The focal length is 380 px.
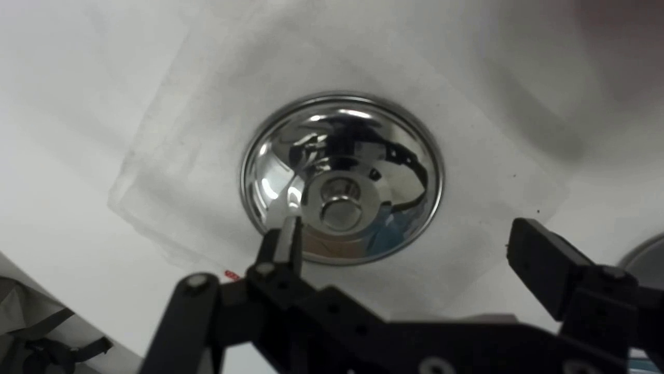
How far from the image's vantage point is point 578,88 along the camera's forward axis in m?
0.160

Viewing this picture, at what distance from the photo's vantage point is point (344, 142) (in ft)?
0.526

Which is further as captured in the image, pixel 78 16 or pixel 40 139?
pixel 40 139

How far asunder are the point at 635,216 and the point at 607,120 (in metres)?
0.062

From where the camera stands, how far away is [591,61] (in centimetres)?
15.4

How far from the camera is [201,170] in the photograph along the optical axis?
0.179m

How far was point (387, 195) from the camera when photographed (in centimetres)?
16.9

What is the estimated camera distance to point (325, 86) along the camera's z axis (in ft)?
0.508

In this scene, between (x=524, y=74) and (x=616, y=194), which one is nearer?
(x=524, y=74)

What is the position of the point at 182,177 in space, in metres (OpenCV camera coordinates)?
(-0.072, -0.005, 0.183)

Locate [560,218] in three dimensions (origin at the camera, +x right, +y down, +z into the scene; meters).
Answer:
(0.117, 0.016, 0.196)

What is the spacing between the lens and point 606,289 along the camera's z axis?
10.9 cm

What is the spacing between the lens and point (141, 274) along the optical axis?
229mm

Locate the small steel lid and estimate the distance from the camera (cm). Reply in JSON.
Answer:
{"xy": [348, 156], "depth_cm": 16.2}

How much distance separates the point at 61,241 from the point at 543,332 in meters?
0.242

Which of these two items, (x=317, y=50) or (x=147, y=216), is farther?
(x=147, y=216)

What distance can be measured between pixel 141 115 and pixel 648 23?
21.3 centimetres

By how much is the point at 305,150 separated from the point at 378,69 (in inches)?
1.76
